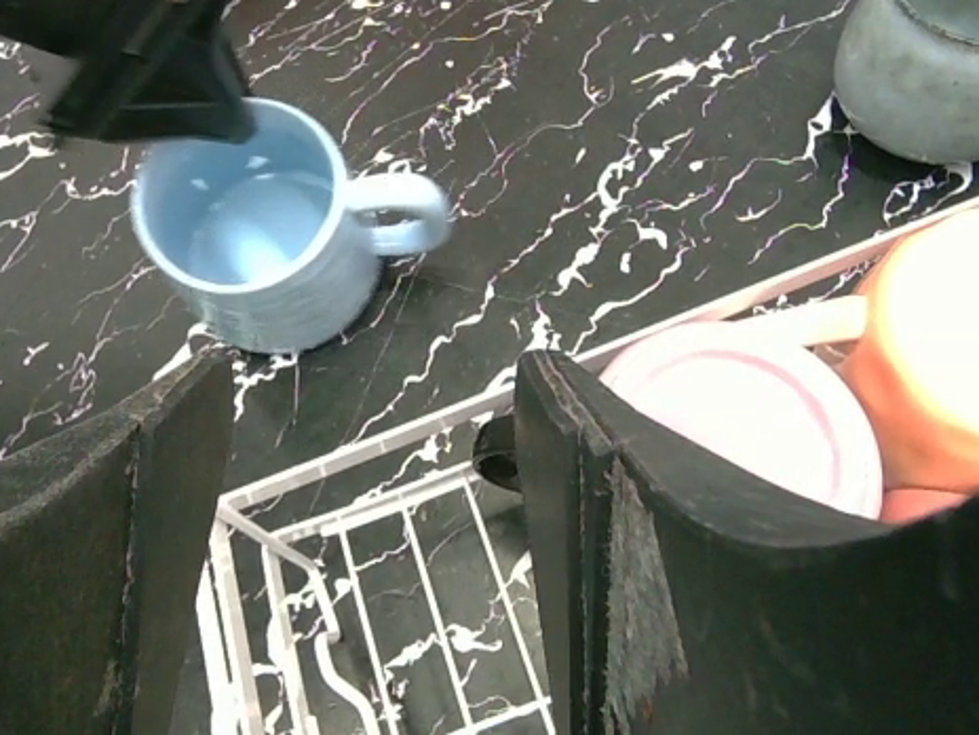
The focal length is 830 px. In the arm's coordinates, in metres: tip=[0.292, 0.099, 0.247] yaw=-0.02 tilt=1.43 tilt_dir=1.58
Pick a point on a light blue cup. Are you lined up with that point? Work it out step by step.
Light blue cup: at (256, 229)
Spot straight below the gripper: (489, 597)
Gap right in the image ≈ -0.099 m
Gap up in the image ≈ 0.165 m
Image right, in the arm's axes = (cos(yaw), sin(yaw)) = (cos(-0.02), sin(-0.02)) = (1.000, -0.020)
Image up, in the arm's axes = (-sin(yaw), cos(yaw)) = (0.020, 1.000)
Move = gap right · image right + gap up · image up = -0.099 · (1.000, -0.020) + 0.165 · (0.020, 1.000) = (-0.096, 0.167) m
Goal = tip + move = (0.292, 0.099) + (-0.096, 0.167) = (0.196, 0.266) m
Length of the move = √((-0.096)² + 0.167²) = 0.193 m
Lined up (within 0.02 m)? 0.193 ≥ 0.02, so no
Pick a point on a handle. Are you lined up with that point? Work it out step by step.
Handle: at (397, 193)
Spot straight below the gripper: (489, 597)
Gap right in the image ≈ -0.023 m
Gap up in the image ≈ 0.150 m
Image right, in the arm's axes = (cos(yaw), sin(yaw)) = (cos(-0.02), sin(-0.02)) = (1.000, -0.020)
Image up, in the arm's axes = (-sin(yaw), cos(yaw)) = (0.020, 1.000)
Move = gap right · image right + gap up · image up = -0.023 · (1.000, -0.020) + 0.150 · (0.020, 1.000) = (-0.020, 0.150) m
Goal = tip + move = (0.292, 0.099) + (-0.020, 0.150) = (0.272, 0.249) m
Length of the move = √((-0.020)² + 0.150²) = 0.151 m
Lined up (within 0.02 m)? 0.151 ≥ 0.02, so no
